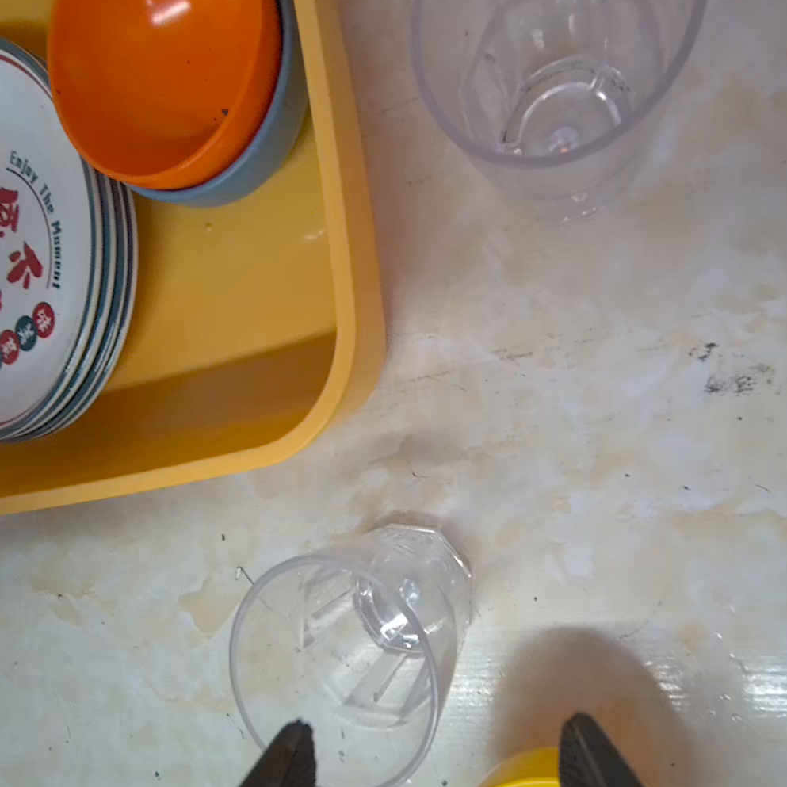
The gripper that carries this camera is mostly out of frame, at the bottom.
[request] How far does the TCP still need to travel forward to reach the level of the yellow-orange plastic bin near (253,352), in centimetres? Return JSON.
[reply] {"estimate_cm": 22}
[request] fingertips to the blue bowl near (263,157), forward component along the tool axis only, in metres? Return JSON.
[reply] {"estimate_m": 0.21}
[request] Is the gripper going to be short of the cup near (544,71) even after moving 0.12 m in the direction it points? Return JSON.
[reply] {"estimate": true}
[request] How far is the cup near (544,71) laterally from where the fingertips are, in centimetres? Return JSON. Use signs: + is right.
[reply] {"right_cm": 5}
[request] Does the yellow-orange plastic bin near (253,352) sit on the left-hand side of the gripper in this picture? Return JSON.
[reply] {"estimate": true}
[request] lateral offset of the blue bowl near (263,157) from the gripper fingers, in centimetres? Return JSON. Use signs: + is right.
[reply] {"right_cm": -7}
